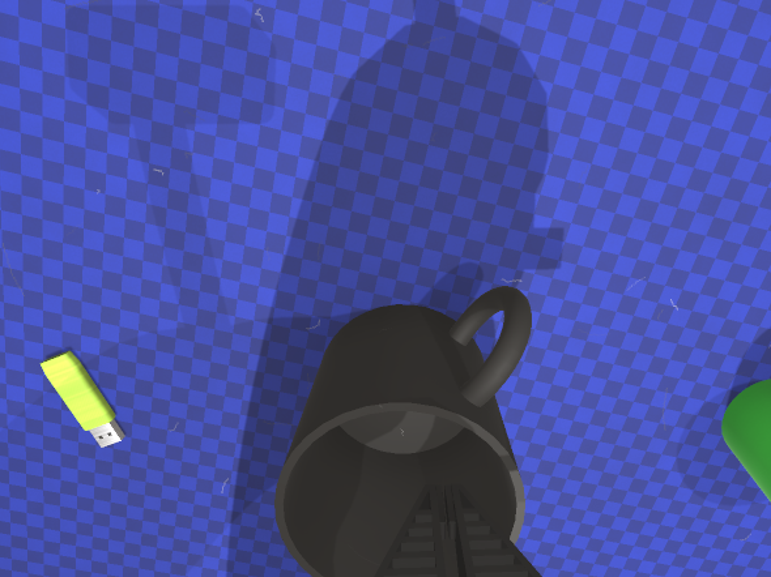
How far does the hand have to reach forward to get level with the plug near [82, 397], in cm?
10.6
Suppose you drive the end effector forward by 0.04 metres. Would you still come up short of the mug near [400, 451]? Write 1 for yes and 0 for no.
1
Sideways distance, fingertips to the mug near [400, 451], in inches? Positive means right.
-0.5
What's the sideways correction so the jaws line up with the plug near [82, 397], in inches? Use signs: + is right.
-6.7
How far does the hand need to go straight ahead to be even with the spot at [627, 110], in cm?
11.2
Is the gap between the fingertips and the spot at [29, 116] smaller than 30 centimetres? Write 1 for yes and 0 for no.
1
